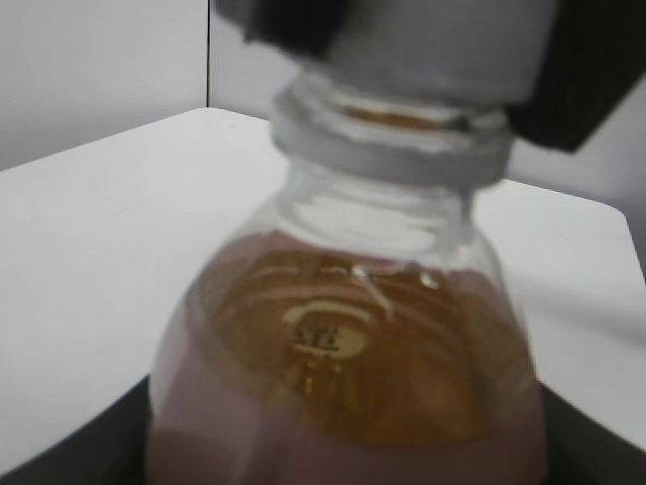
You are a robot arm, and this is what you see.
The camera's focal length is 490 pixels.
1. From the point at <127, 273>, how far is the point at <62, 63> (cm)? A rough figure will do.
Approximately 28 centimeters.
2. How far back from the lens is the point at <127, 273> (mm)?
Roughly 304 millimeters.
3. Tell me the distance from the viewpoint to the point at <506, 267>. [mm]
353 millimeters.
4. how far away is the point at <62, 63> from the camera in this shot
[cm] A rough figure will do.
The camera is 47 centimeters from the point at <62, 63>.
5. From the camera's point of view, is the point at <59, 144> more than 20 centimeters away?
Yes
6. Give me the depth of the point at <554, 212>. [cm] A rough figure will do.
It's 47 centimeters away.
